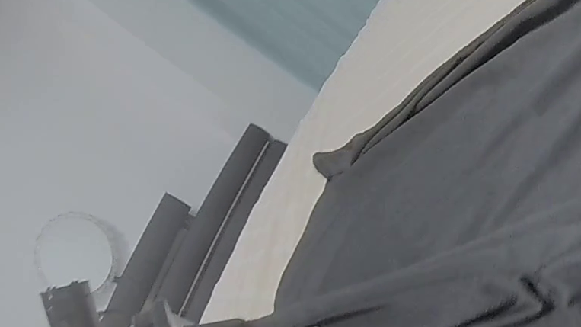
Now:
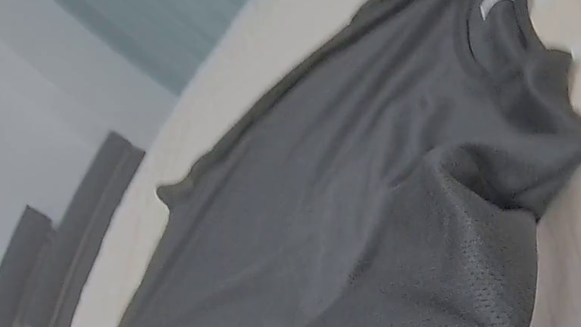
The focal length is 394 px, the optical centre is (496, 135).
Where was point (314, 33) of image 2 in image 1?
[490, 6]
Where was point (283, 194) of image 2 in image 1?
[498, 222]
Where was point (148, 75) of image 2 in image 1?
[289, 70]
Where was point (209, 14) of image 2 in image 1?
[347, 9]
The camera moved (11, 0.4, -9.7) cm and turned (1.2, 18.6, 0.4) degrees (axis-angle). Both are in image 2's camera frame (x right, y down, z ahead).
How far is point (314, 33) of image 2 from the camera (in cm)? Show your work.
In image 1: (490, 6)
Lens distortion: too large to triangulate
Depth by eye: about 53.8 cm
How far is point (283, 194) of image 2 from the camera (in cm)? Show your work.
In image 1: (498, 222)
Lens distortion: too large to triangulate
Depth by eye: about 30.4 cm
